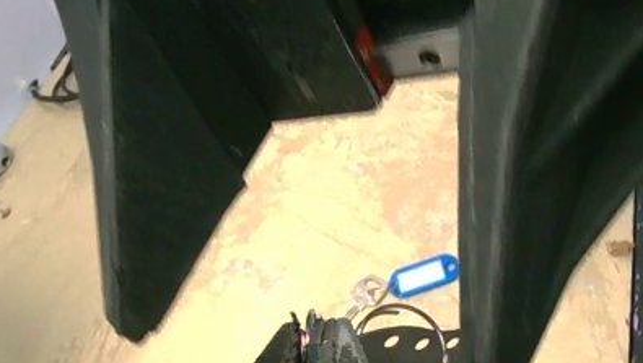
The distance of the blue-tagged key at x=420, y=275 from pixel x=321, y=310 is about 7cm.
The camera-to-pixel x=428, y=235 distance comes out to 48cm.
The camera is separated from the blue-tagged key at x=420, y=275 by 45cm.
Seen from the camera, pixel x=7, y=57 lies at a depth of 91cm.
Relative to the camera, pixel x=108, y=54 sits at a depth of 16cm.
